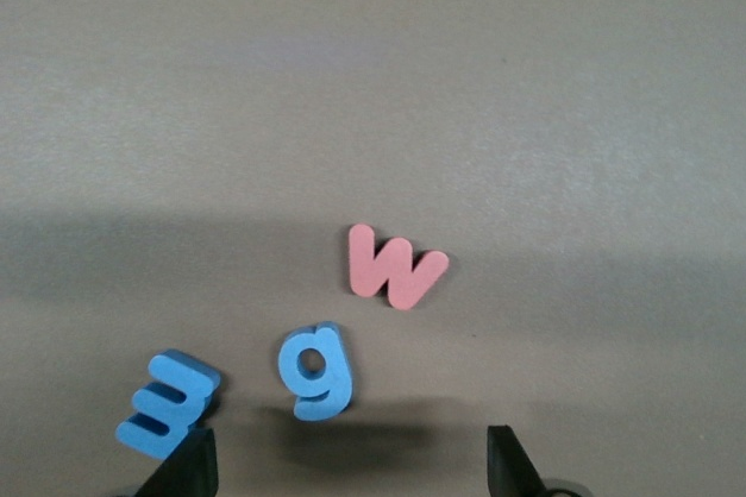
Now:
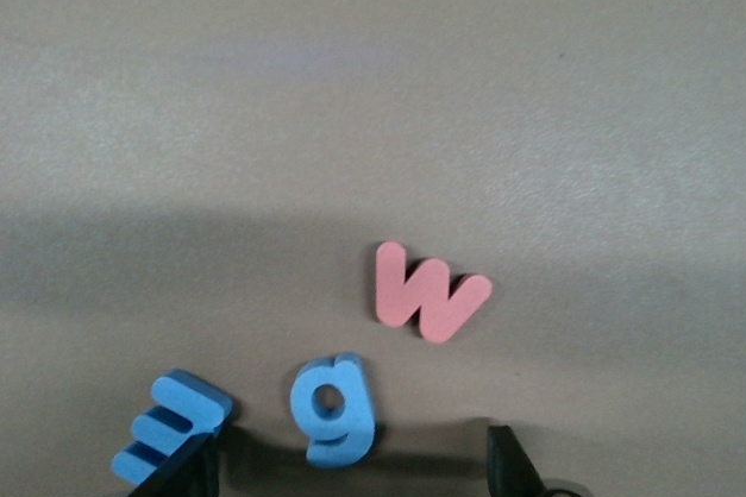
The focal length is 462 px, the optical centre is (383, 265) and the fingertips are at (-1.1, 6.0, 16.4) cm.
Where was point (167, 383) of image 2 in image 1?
[162, 361]
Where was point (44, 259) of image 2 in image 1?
[56, 247]
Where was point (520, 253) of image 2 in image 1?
[473, 232]
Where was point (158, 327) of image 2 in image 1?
[159, 305]
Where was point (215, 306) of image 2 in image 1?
[210, 284]
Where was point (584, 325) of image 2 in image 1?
[530, 292]
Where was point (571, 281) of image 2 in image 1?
[517, 254]
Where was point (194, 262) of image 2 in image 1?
[190, 246]
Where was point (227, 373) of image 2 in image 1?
[221, 344]
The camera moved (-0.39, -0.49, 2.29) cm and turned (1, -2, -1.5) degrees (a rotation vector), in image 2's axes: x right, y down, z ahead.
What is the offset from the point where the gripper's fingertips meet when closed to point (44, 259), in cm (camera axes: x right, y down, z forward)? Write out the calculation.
Match in image 1: (56, 247)
Lens distortion: small
Corrected for the turn = (56, 247) rotated by (-1, 2, 1.5) degrees = (80, 247)
Parallax in x = 80 − 44 = 36 px
Pixels from centre = 80 − 383 = -303 px
Depth = (focal length × move right − pixels from centre × move ahead) ÷ parallax = (462 × (-0.39) − (-303) × 2.29) ÷ 36 = (-180.18 − (-693.87)) ÷ 36 = 513.69 ÷ 36 = 14.3 cm
Right of the camera = (x − centre x) × depth ÷ focal length = (44 − 383) × 14.3 ÷ 462 = -10.5 cm
Down from the camera = (y − centre y) × depth ÷ focal length = (259 − 265) × 14.3 ÷ 462 = -0.2 cm
Offset = (right, down, depth) − fingertips = (-10.5, -0.2, 14.3) − (-1.1, 6.0, 16.4) = (-9.4, -6.2, -2.1) cm
Would the fingertips close on that exact spot? no
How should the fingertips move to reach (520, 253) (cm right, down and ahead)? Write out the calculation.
Match in image 1: (473, 232)
Lens distortion: small
Corrected for the turn = (473, 232) rotated by (-1, 2, 1.5) degrees = (490, 242)
Parallax in x = 490 − 520 = -30 px
Pixels from centre = 490 − 383 = 107 px
Depth = (focal length × move right − pixels from centre × move ahead) ÷ parallax = (462 × (-0.39) − 107 × 2.29) ÷ (-30) = (-180.18 − 245.03) ÷ (-30) = -425.21 ÷ (-30) = 14.2 cm
Right of the camera = (x − centre x) × depth ÷ focal length = (520 − 383) × 14.2 ÷ 462 = 4.2 cm
Down from the camera = (y − centre y) × depth ÷ focal length = (253 − 265) × 14.2 ÷ 462 = -0.4 cm
Offset = (right, down, depth) − fingertips = (4.2, -0.4, 14.2) − (-1.1, 6.0, 16.4) = (5.3, -6.4, -2.2) cm
Would the fingertips close on that exact spot? no
